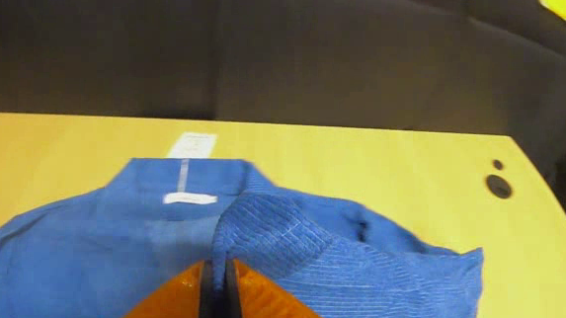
Input: How far off is the point at (103, 236) from whoever took this picture, in centimeters?
Output: The camera is 27.6 centimeters from the point at (103, 236).
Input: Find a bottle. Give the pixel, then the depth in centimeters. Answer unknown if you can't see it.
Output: unknown
Input: How far away does the point at (123, 305) sit from the point where this was shot, in centimeters?
Output: It's 22.2 centimeters away.
Input: ok so the point at (341, 82) and the blue garment at (50, 273), which one is further away from the camera in this shot
Answer unknown if you can't see it.
Output: My answer is the point at (341, 82).
